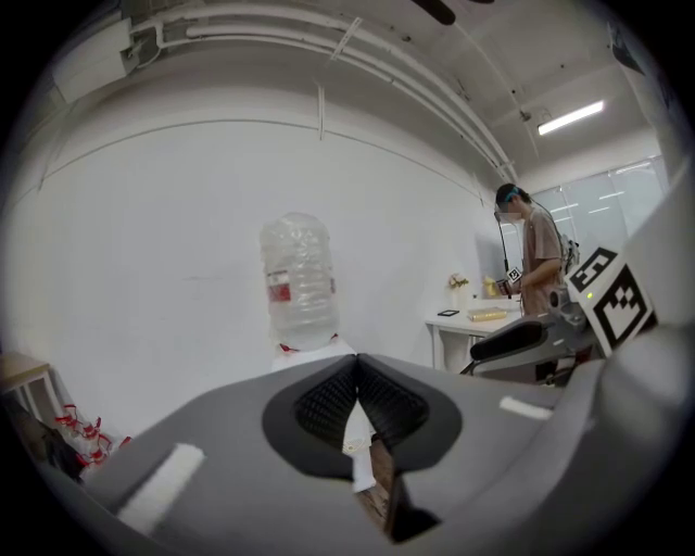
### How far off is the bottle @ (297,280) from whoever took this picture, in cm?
51.4 cm

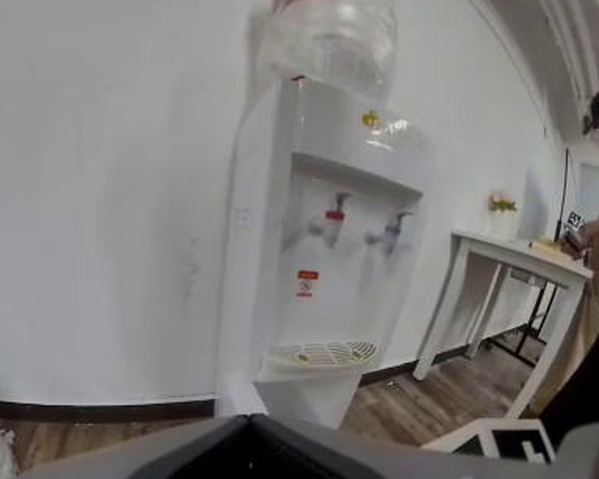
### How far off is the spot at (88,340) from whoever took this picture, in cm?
39.9 cm

